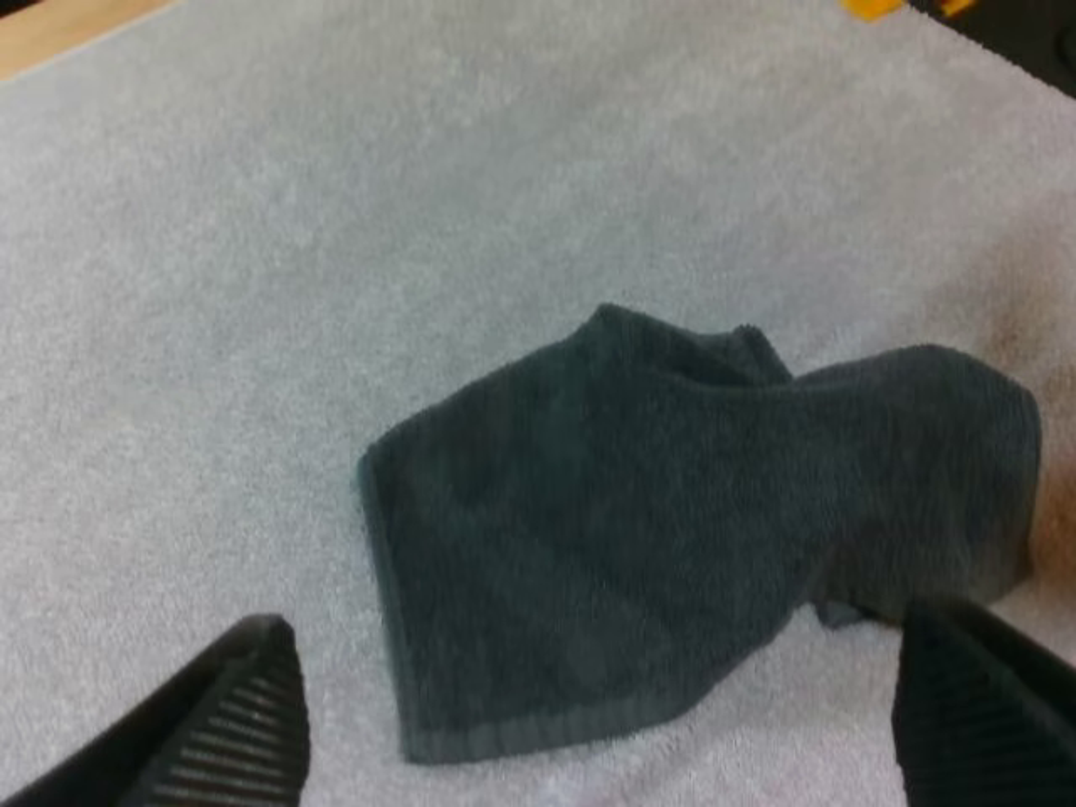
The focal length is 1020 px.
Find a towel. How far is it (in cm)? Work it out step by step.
Pixel: (599, 525)
Edges: (375, 563), (1037, 442)
Span in the image = √((1037 - 375)² + (563 - 442)²) = 673 px
Physical span ≈ 27.2 cm
Distance = focal length × physical span / span in the image = 1020 × 27.2 / 673 = 41.2 cm
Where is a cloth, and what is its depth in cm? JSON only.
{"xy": [290, 217], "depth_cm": 52.8}
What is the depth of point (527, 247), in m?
0.525
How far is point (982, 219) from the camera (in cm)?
55.2
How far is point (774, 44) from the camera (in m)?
0.627
